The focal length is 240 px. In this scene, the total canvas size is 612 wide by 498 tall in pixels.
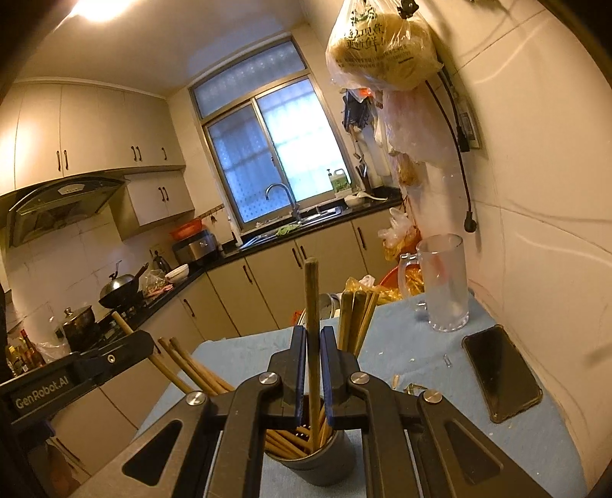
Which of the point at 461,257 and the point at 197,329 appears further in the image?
the point at 197,329

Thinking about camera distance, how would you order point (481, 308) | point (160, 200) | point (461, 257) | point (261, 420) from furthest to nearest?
point (160, 200) > point (481, 308) > point (461, 257) > point (261, 420)

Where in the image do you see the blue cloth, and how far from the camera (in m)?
(402, 345), 0.359 m

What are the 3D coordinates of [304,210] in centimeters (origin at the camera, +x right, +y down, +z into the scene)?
(-4.3, -49.3, 189.0)

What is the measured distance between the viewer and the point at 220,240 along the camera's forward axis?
204.0cm

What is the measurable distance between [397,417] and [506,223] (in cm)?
48.7

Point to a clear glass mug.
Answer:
(446, 284)

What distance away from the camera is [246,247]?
1.544m

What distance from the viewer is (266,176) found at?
1.951 m

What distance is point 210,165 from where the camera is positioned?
184.4 centimetres

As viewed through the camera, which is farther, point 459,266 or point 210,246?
point 210,246

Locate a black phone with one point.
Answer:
(501, 370)

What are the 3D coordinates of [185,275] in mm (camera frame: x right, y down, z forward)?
(-807, 29, 1381)

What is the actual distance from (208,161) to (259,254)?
1.131 m

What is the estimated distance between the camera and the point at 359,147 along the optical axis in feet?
4.961

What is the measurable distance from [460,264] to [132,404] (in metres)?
1.274

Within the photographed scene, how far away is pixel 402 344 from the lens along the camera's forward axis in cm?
36.1

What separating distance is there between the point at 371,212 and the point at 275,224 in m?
0.893

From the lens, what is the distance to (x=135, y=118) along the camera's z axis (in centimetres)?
118.0

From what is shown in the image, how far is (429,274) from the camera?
32.4cm
